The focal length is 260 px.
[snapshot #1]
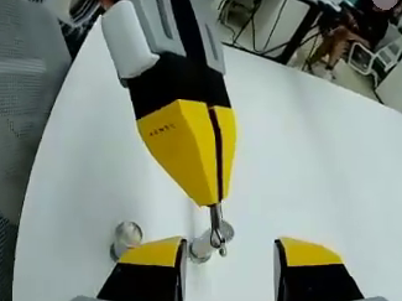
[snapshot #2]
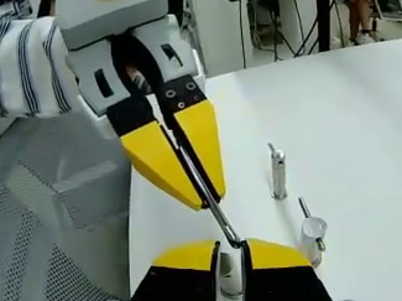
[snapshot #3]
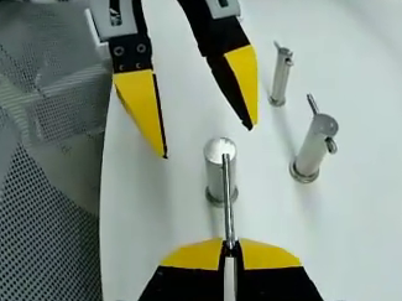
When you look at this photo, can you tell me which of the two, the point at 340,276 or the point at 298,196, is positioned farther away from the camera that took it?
The point at 298,196
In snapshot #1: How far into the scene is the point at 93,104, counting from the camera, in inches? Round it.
~12in
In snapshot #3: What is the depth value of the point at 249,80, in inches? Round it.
~6in
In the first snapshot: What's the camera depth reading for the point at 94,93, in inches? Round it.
~13in
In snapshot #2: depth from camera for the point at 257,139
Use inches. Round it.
~14in
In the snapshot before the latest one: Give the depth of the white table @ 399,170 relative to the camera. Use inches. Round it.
~10in
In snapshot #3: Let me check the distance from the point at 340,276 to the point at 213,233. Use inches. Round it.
~4in
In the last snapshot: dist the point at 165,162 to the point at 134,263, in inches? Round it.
~4in
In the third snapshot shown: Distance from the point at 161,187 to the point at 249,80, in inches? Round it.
~5in
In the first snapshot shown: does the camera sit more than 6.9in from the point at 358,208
Yes
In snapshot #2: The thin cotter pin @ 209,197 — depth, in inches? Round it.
~5in
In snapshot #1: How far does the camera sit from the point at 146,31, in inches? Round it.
~4in
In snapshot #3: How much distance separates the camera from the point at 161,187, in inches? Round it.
~9in
